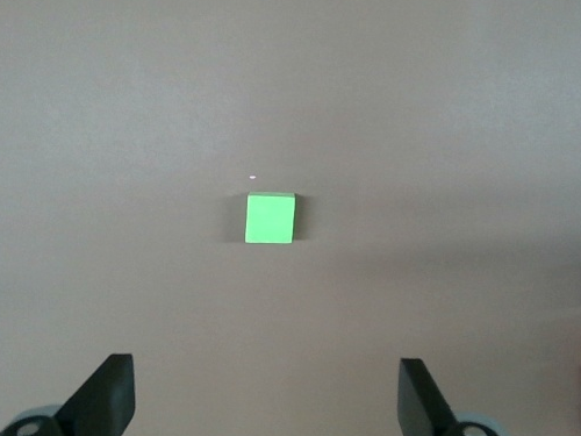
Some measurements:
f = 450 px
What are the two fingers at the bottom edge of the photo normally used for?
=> They close together to grasp and hold objects.
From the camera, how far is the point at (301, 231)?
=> About 24.9 inches.
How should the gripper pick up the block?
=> Grip it gently by two opposite sides.
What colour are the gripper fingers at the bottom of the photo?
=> Black
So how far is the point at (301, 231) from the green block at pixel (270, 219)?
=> About 3.0 inches.
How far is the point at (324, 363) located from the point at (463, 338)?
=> About 8.1 inches.
